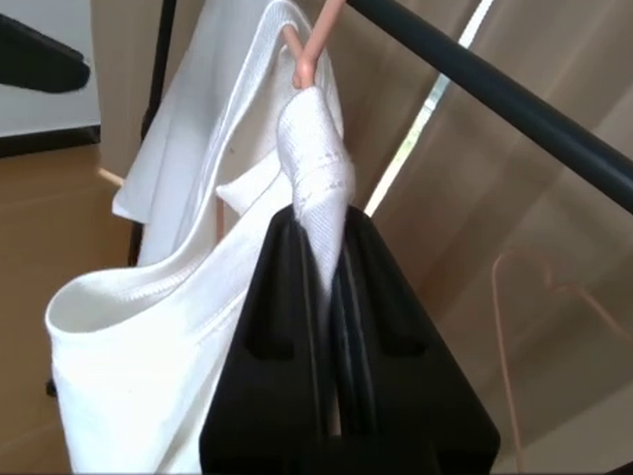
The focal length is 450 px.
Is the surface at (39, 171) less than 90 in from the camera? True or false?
true
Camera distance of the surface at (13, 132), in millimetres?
1637
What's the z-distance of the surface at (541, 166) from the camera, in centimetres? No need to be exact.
55
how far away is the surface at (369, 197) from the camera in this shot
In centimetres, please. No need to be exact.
77
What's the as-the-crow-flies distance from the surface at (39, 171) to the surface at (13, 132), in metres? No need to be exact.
0.17
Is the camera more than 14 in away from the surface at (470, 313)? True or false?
true
